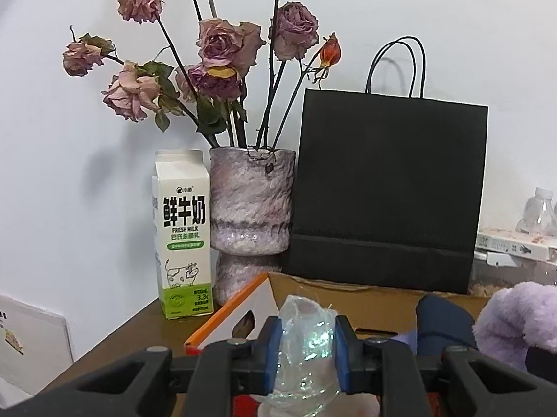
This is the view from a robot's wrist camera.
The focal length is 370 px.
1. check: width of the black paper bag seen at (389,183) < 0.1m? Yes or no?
no
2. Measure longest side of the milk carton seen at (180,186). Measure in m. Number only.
0.235
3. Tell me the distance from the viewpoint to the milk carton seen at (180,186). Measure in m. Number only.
0.458
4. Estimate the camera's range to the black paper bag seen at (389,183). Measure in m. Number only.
0.471
